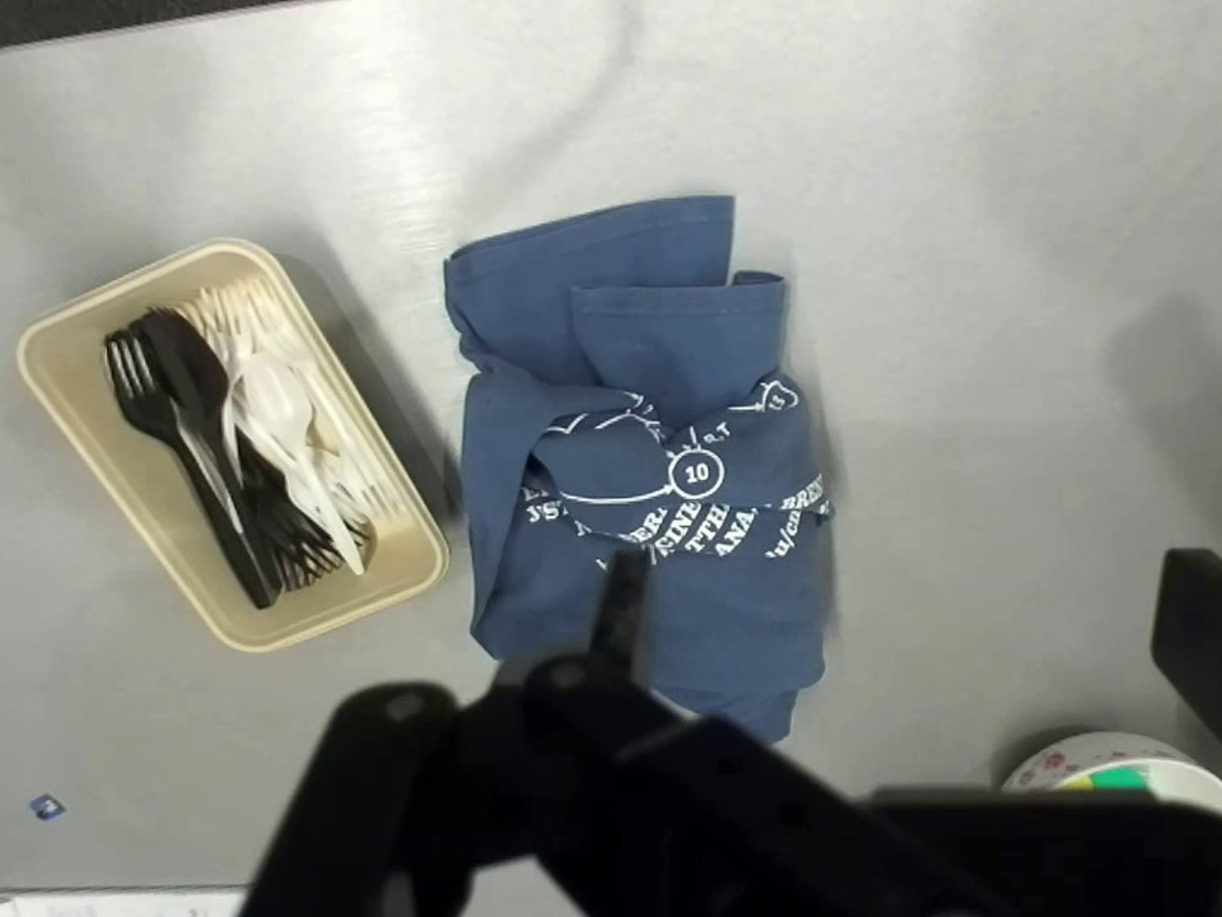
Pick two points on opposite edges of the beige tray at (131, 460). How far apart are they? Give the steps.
Real span ≈ 21.7 cm
Edges: (125, 277), (338, 625)
Span in pixels = √((338 − 125)² + (625 − 277)²) = 408 px
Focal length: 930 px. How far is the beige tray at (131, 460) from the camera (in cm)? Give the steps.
Depth = focal length × real span / span in pixels = 930 × 21.7 / 408 = 49.5 cm
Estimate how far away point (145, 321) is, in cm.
50.8
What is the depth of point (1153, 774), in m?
0.658
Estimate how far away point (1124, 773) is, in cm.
65.3
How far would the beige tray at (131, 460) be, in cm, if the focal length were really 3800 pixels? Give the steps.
Depth = focal length × real span / span in pixels = 3800 × 21.7 / 408 = 202.1 cm
